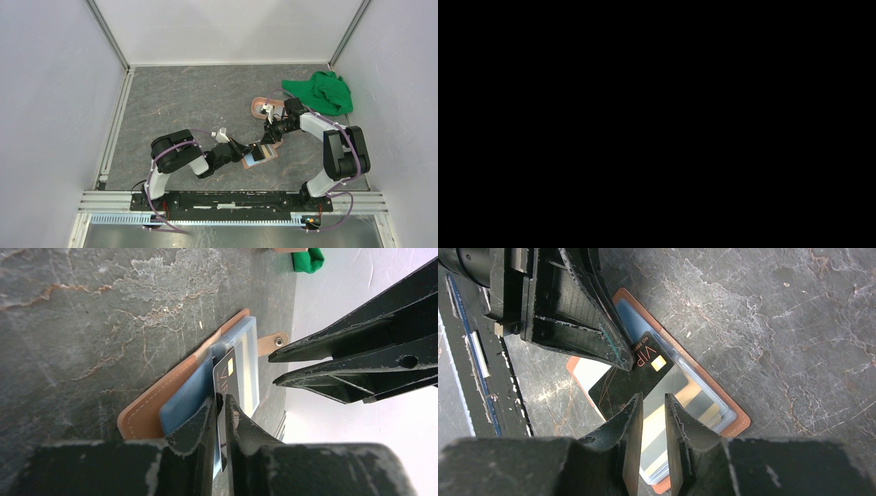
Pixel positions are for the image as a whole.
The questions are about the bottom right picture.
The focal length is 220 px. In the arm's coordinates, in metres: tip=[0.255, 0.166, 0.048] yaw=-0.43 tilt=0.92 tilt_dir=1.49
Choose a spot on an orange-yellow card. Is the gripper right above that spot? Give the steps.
Orange-yellow card: pixel (698, 396)
Spot straight below the gripper: (674, 390)
Error right in the picture ≈ 0.020 m
Error up in the picture ≈ -0.004 m
Picture right, in the arm's axes = (cos(yaw), sin(yaw)) = (cos(-0.43), sin(-0.43)) = (0.909, -0.417)
Picture up, in the arm's axes = (-sin(yaw), cos(yaw)) = (0.417, 0.909)
Move = error right * picture right + error up * picture up = 0.020 * (0.909, -0.417) + (-0.004) * (0.417, 0.909) = (0.017, -0.012) m
Target = tip + move = (0.255, 0.166) + (0.017, -0.012) = (0.272, 0.154) m
Length of the move = sqrt(0.017^2 + (-0.012)^2) = 0.021 m
Lined up (within 0.02 m)? 0.021 >= 0.02, so no
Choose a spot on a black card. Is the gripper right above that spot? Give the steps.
Black card: pixel (629, 379)
Spot straight below the gripper: (674, 390)
Error right in the picture ≈ -0.038 m
Error up in the picture ≈ 0.009 m
Picture right, in the arm's axes = (cos(yaw), sin(yaw)) = (cos(-0.43), sin(-0.43)) = (0.909, -0.417)
Picture up, in the arm's axes = (-sin(yaw), cos(yaw)) = (0.417, 0.909)
Move = error right * picture right + error up * picture up = -0.038 * (0.909, -0.417) + 0.009 * (0.417, 0.909) = (-0.031, 0.024) m
Target = tip + move = (0.255, 0.166) + (-0.031, 0.024) = (0.224, 0.190) m
Length of the move = sqrt((-0.031)^2 + 0.024^2) = 0.039 m
Lined up (within 0.02 m)? 0.039 >= 0.02, so no
